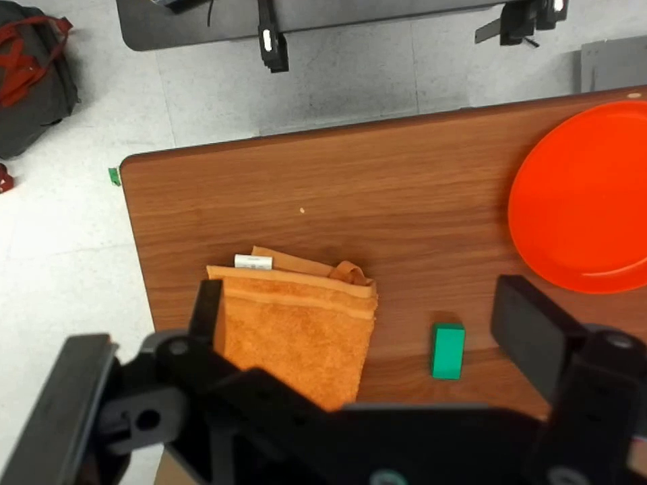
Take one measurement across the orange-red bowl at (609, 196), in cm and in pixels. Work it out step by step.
True span ≈ 18.7 cm
Edges: (605, 104), (605, 294)
Span in the image = 294 - 104 = 190 px
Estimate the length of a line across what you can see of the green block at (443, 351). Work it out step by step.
True span ≈ 3.5 cm
Edges: (430, 351), (464, 352)
Span in the image = sqrt((464 - 430)^2 + (352 - 351)^2) = 34 px
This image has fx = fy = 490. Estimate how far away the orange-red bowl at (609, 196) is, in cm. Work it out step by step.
Depth = focal length * true span / span in the image = 490 * 18.7 / 190 = 48.2 cm
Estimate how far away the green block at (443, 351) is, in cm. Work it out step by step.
Depth = focal length * true span / span in the image = 490 * 3.5 / 34 = 50.4 cm
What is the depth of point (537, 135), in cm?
46.9
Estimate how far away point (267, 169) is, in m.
0.511
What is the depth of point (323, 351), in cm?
54.7
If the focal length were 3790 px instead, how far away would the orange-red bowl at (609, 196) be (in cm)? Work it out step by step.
Depth = focal length * true span / span in the image = 3790 * 18.7 / 190 = 373.0 cm
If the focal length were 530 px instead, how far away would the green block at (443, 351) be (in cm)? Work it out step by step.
Depth = focal length * true span / span in the image = 530 * 3.5 / 34 = 54.6 cm
